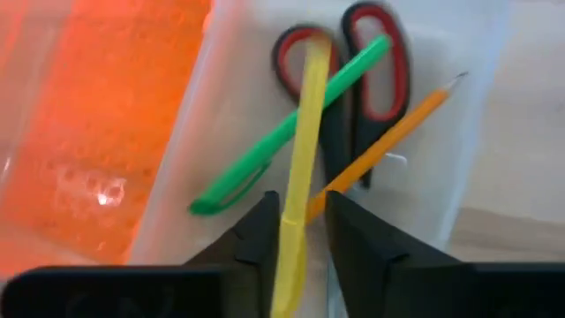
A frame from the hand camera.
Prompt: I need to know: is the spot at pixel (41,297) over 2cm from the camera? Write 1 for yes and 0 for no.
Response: 1

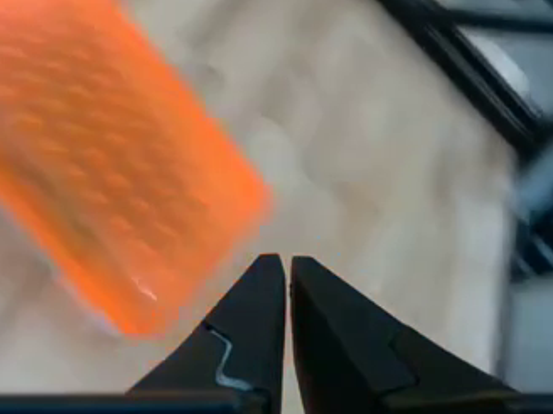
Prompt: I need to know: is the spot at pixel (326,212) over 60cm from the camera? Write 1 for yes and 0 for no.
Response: 0

